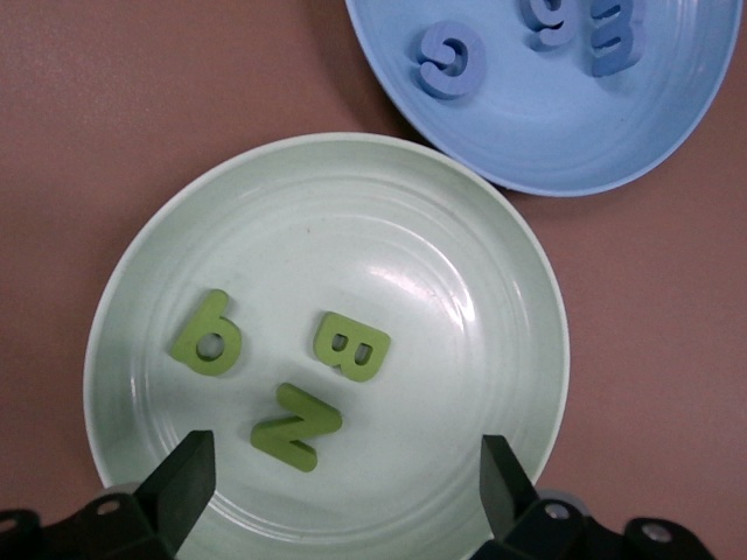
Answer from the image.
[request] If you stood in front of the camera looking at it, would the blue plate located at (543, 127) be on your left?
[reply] yes
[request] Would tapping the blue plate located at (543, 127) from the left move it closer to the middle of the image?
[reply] no
